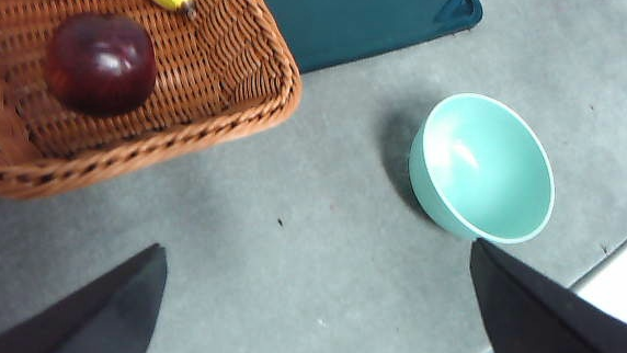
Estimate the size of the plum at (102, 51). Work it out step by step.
Physical span ≈ 6.1 cm
Edge pixels: (93, 117), (108, 14)
Span in pixels = √((108 − 93)² + (117 − 14)²) = 104 px
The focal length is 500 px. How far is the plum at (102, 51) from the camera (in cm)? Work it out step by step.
Depth = focal length × physical span ÷ span in pixels = 500 × 6.1 ÷ 104 = 29.3 cm
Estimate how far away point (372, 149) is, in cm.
41.3
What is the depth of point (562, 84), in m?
0.55
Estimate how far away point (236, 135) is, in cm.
30.3
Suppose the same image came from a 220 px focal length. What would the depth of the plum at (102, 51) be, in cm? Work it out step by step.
Depth = focal length × physical span ÷ span in pixels = 220 × 6.1 ÷ 104 = 12.9 cm
